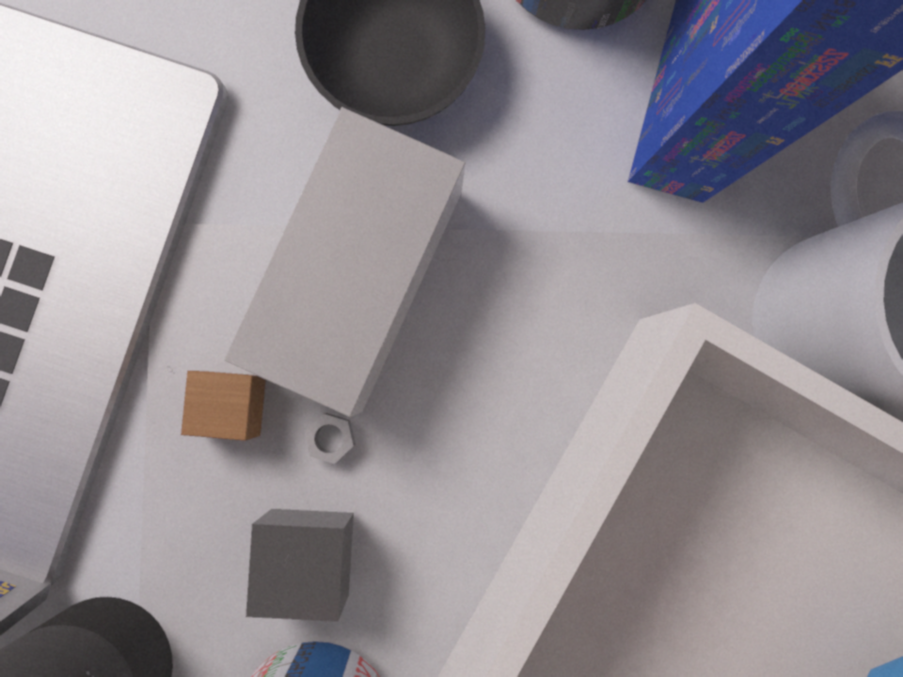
Is the gap between the camera and the bowl @ column 390, row 54 smaller than 48 centimetres? Reply YES or NO.
YES
Is the gap between the camera and the nut @ column 314, row 442 smaller than 10 centimetres? Reply YES or NO.
NO
Is the gap between the camera and the spot at pixel column 901, row 290 smaller than 50 centimetres? Reply YES or NO.
YES
Is the gap between the camera and the spot at pixel column 876, row 482 smaller than 53 centimetres? Reply YES or NO.
YES
Is the gap between the camera and the cube @ column 299, row 565 smaller than 20 centimetres? Reply YES or NO.
NO
Is the gap between the camera and the block @ column 348, row 263 smaller than 50 centimetres? Reply YES or NO.
YES
